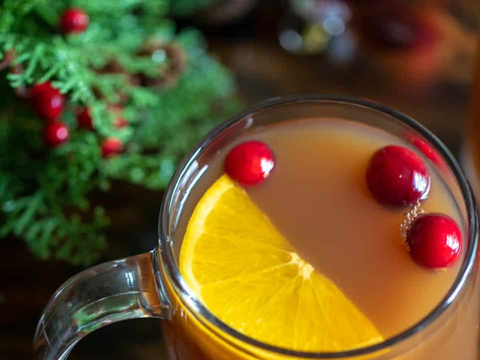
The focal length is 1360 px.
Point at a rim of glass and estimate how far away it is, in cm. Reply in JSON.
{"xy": [318, 355], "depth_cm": 33.3}
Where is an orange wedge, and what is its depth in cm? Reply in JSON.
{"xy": [263, 278], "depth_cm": 36.1}
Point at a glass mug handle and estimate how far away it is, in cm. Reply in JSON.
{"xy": [87, 316], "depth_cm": 36.1}
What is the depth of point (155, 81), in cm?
47.2
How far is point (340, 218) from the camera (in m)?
0.37
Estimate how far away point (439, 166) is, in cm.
37.6
